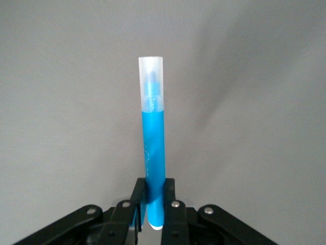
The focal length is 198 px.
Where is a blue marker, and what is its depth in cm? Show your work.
Location: (152, 137)
Endpoints: (143, 143), (164, 143)
Size in the image = 164 - 143 = 21 px
True size ≈ 1.5 cm
Distance = focal length · true size / size in the image = 198 · 1.5 / 21 = 14.1 cm
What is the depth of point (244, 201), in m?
0.329
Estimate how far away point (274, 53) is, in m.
0.260
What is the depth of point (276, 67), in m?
0.266
